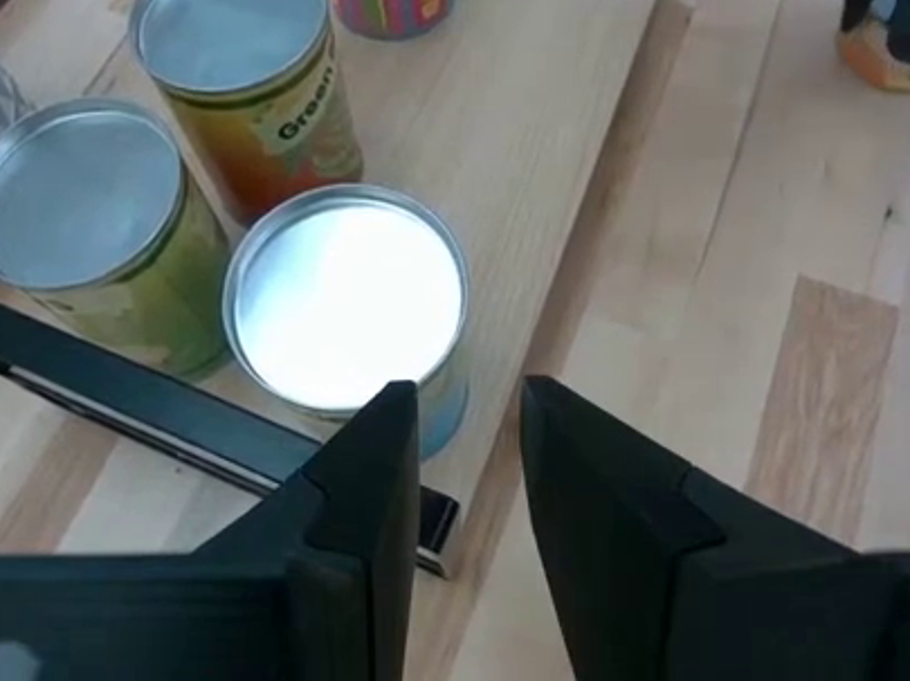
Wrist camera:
<question>In the real world, how wide is the white-topped can at (344, 286)? [meters]</question>
<answer>0.069 metres</answer>
